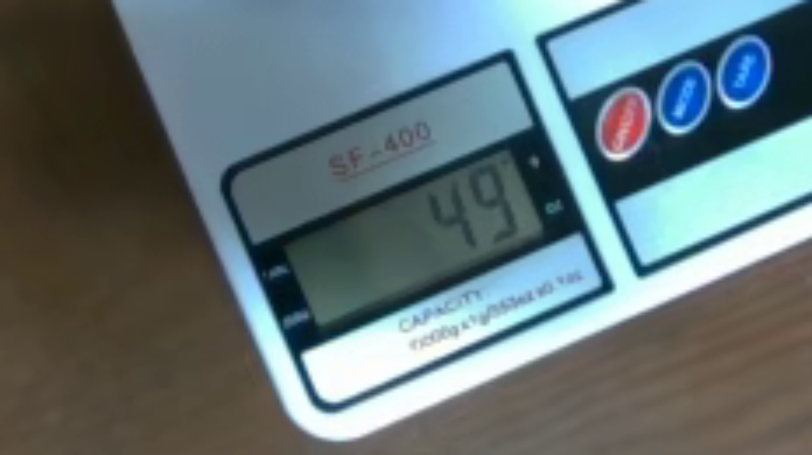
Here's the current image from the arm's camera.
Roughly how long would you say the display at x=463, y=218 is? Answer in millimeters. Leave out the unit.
51
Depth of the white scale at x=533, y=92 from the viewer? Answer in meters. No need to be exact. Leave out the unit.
0.24
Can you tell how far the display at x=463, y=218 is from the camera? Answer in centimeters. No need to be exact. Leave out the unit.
24
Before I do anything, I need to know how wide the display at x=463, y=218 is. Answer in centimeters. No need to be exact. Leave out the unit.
2
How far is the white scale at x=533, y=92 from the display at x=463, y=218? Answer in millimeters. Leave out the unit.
31
